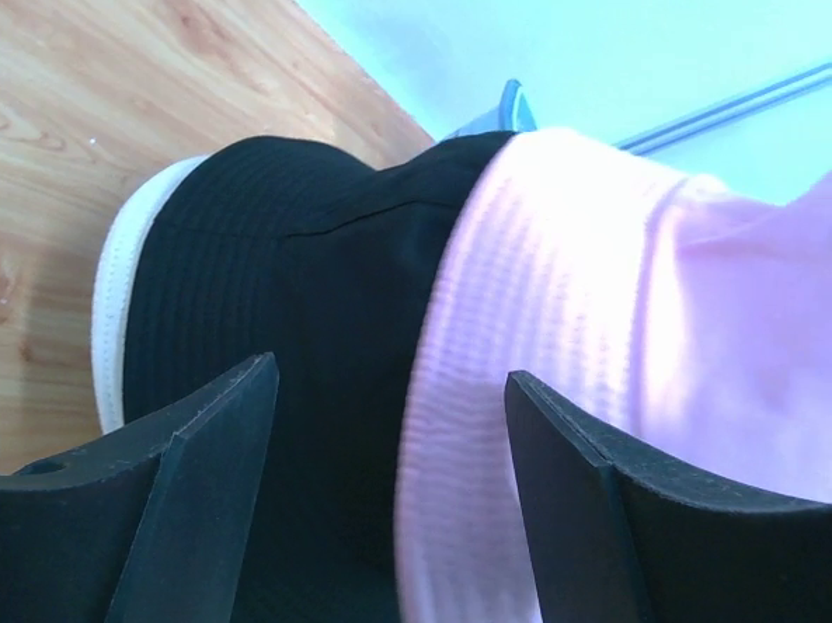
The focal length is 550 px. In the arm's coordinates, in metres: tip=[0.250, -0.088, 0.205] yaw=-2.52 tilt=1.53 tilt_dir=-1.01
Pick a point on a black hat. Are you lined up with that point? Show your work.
Black hat: pixel (288, 250)
Going straight down, the gripper lands at: (23, 488)
Error right in the picture ≈ 0.001 m
Error up in the picture ≈ 0.070 m
Picture right, in the arm's axes = (cos(yaw), sin(yaw)) = (cos(-2.52), sin(-2.52)) = (-0.813, -0.582)
Picture up, in the arm's axes = (-sin(yaw), cos(yaw)) = (0.582, -0.813)
Move = error right * picture right + error up * picture up = 0.001 * (-0.813, -0.582) + 0.070 * (0.582, -0.813) = (0.040, -0.057) m
New position = tip + move = (0.250, -0.088) + (0.040, -0.057) = (0.290, -0.145) m
Length of the move = sqrt(0.040^2 + (-0.057)^2) = 0.070 m
Lined up (within 0.02 m)? 0.070 >= 0.02, so no
